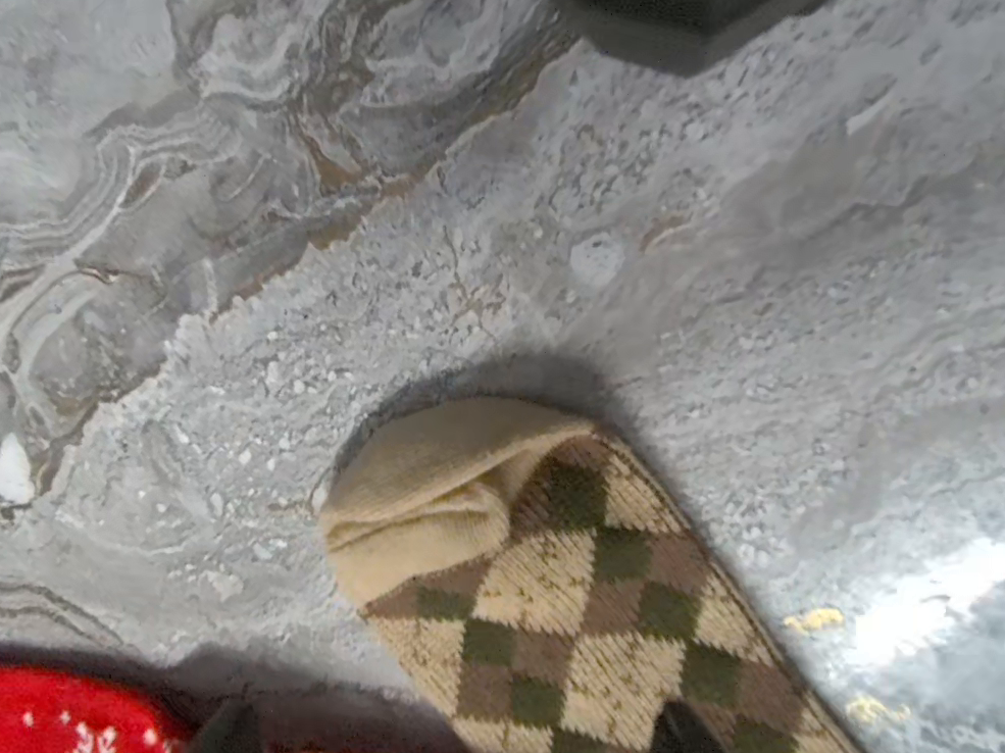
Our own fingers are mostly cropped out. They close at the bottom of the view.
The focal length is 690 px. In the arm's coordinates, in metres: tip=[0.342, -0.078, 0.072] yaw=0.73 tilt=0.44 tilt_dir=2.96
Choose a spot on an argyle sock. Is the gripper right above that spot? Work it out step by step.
Argyle sock: pixel (525, 569)
Going straight down, the gripper lands at: (540, 577)
Error right in the image ≈ -0.003 m
Error up in the image ≈ 0.001 m
Image right, in the arm's axes = (cos(yaw), sin(yaw)) = (cos(0.73), sin(0.73)) = (0.745, 0.667)
Image up, in the arm's axes = (-sin(yaw), cos(yaw)) = (-0.667, 0.745)
Move = error right × image right + error up × image up = -0.003 × (0.745, 0.667) + 0.001 × (-0.667, 0.745) = (-0.003, -0.001) m
Goal = tip + move = (0.342, -0.078) + (-0.003, -0.001) = (0.339, -0.079) m
Length of the move = √((-0.003)² + (-0.001)²) = 0.003 m
Lined up (within 0.02 m)? 0.003 < 0.02, so yes
